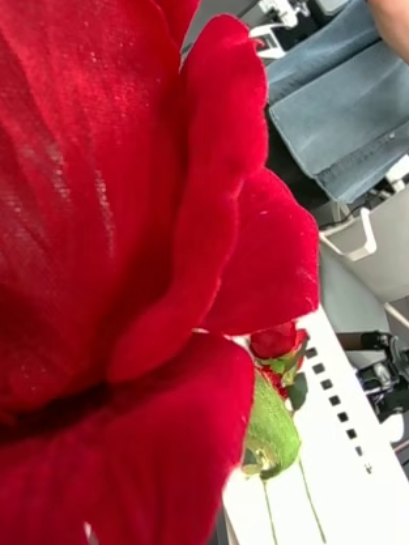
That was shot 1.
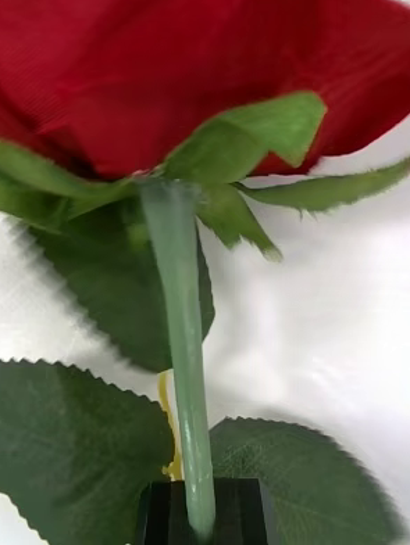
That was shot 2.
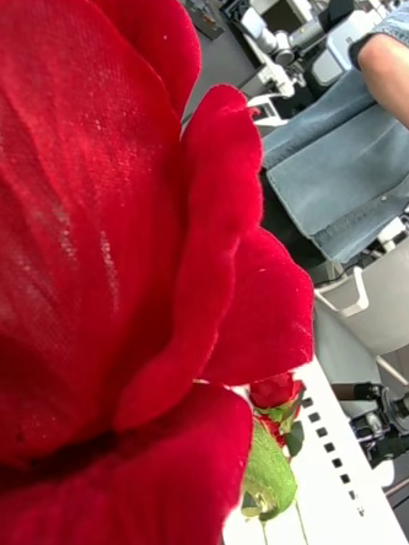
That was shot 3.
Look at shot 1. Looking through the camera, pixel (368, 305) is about 1.92 metres away.
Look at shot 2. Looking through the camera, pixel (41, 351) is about 0.14 metres away.
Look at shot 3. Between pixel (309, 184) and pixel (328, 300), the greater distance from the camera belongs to pixel (328, 300).
